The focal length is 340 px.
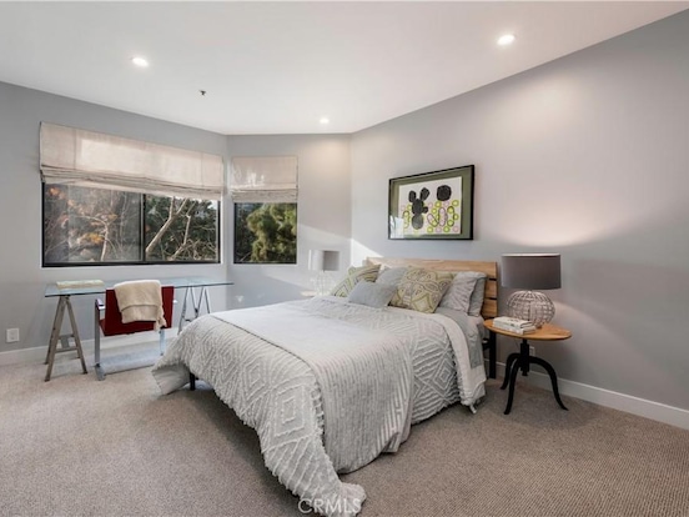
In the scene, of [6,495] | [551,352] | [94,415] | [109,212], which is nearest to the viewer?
[6,495]

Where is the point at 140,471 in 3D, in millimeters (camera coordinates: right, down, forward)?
(-1051, 1096, 1766)

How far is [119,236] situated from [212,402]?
8.57 ft

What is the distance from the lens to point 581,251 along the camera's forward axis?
2666 mm

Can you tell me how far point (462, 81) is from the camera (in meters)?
3.17

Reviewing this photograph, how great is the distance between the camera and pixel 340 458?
1.69 m

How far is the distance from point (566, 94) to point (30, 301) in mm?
5238

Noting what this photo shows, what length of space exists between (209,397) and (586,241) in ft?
10.3

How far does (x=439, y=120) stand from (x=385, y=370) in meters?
2.79

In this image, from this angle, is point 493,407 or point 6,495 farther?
point 493,407

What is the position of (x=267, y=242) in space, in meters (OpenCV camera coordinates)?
(-1.08, -0.22, 4.82)

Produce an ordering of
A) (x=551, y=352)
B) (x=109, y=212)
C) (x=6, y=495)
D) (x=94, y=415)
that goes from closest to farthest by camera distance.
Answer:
(x=6, y=495) < (x=94, y=415) < (x=551, y=352) < (x=109, y=212)

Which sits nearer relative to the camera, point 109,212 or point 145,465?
point 145,465

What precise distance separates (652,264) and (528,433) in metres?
1.44

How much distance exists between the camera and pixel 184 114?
3979 mm

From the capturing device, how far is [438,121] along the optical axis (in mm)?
3636

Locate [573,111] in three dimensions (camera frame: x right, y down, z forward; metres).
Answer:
(1.80, -1.15, 2.70)

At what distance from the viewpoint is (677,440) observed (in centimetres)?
210

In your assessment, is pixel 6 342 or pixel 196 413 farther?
pixel 6 342

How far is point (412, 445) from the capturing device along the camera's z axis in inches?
79.0

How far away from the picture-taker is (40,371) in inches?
123

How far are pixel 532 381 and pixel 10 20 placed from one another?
4.75m

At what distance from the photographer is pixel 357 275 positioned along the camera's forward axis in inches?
139
